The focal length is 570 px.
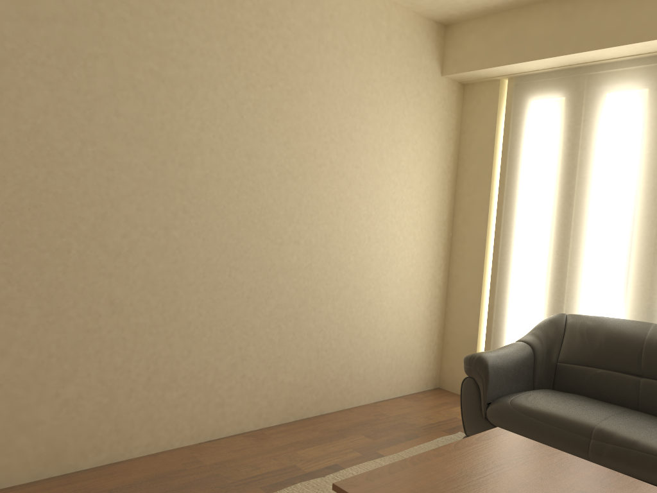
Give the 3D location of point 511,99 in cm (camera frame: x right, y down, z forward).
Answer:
(143, -115, 445)

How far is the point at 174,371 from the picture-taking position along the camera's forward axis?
3.28 metres

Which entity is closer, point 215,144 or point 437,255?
point 215,144

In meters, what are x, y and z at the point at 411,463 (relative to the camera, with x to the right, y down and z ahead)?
(0.33, 0.85, 2.23)

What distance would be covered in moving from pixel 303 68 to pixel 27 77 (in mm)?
1658

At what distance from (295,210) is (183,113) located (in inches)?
38.0

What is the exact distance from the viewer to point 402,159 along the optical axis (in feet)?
14.4

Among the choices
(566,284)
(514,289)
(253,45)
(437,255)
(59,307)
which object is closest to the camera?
(59,307)

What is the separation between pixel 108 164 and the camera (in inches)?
116

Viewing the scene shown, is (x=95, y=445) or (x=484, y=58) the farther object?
(x=484, y=58)

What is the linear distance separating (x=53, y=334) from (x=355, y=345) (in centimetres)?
211

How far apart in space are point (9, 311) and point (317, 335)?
6.40 feet

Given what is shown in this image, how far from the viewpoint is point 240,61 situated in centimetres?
339

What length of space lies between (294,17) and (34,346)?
7.99 feet

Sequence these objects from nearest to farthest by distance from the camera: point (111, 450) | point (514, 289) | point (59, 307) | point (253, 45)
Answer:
1. point (59, 307)
2. point (111, 450)
3. point (253, 45)
4. point (514, 289)

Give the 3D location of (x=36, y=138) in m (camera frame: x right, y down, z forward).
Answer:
(-1.39, -0.51, 2.71)

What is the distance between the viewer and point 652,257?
11.9 feet

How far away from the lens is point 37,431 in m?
2.83

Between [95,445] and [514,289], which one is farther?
[514,289]

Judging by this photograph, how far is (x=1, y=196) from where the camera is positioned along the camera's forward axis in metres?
2.63

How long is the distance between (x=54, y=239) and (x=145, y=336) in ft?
2.37

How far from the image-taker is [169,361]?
128 inches

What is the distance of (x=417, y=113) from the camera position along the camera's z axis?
4.44m
